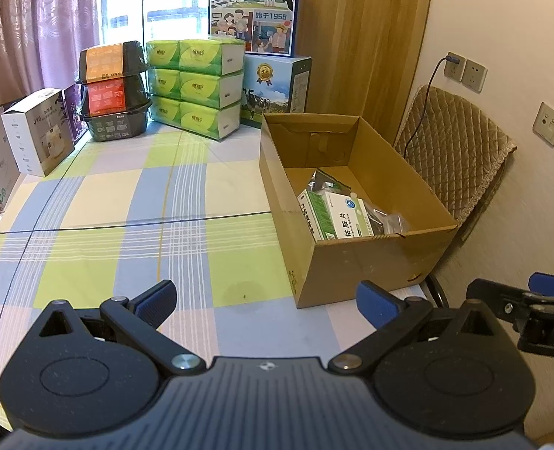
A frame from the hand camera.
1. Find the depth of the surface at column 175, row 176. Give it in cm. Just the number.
53.4
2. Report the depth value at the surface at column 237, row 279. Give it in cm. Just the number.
38.0
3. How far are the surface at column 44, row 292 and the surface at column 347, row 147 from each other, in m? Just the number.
0.642
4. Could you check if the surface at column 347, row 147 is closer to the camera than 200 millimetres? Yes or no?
no
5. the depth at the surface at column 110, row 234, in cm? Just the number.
40.7
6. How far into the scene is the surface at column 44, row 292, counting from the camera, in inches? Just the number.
12.0
